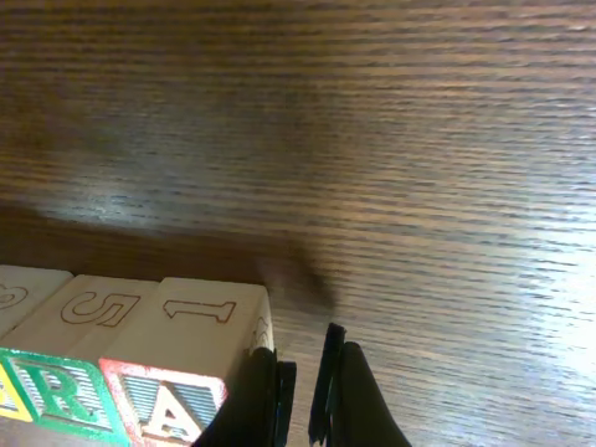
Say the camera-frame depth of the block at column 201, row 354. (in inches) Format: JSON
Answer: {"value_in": 3.3}
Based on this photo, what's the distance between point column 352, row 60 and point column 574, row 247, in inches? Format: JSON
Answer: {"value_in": 2.3}
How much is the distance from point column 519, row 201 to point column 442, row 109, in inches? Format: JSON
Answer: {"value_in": 1.0}
